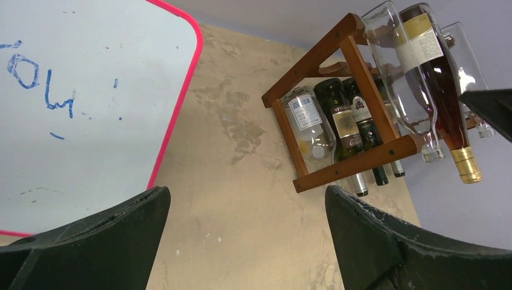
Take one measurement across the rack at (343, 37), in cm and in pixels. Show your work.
Real size ≈ 23.3 cm
Edges: (303, 56), (362, 171)
Size in the image = √((362 − 303)² + (171 − 56)²) = 129 px
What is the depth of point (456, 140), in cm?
44.3
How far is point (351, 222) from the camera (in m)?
0.107
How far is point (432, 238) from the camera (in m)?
0.074
